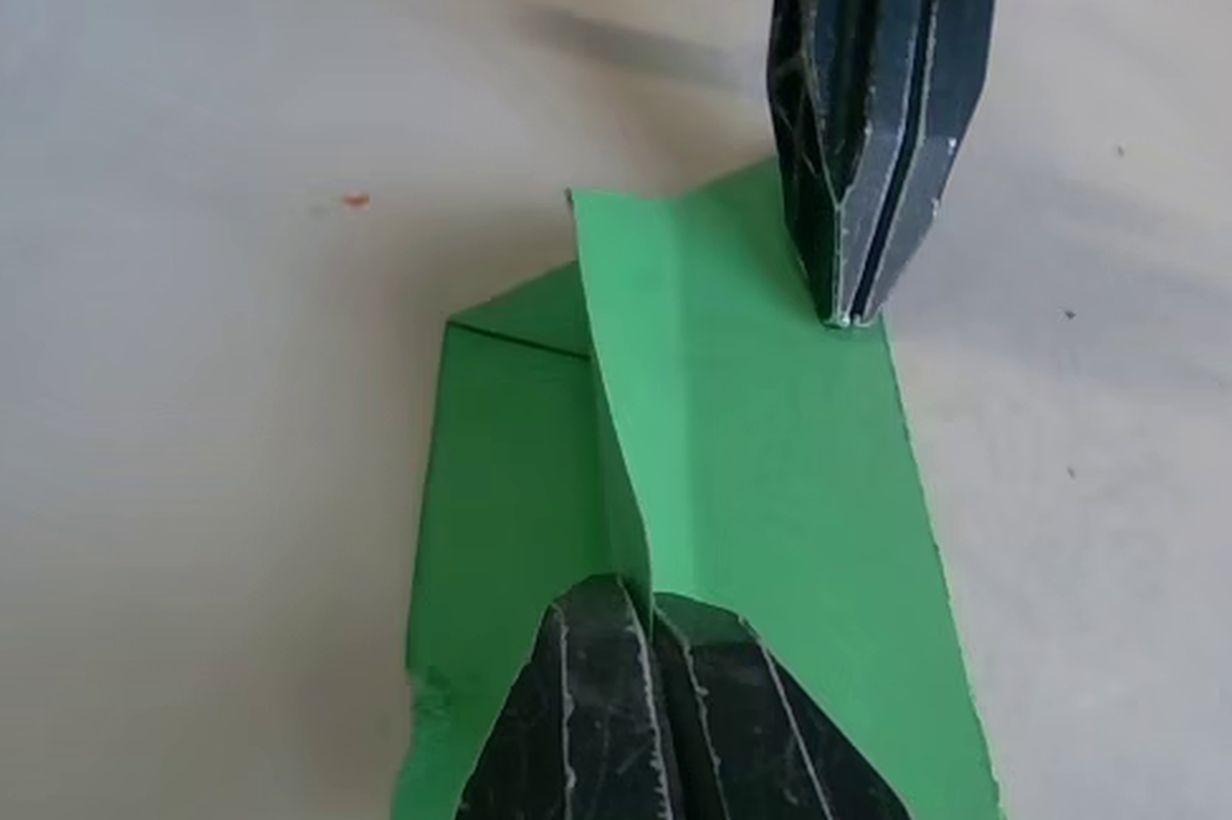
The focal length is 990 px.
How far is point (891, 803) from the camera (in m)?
0.066
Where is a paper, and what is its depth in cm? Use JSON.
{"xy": [699, 441], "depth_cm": 12.9}
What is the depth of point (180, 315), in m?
0.133
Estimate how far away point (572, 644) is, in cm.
8.0
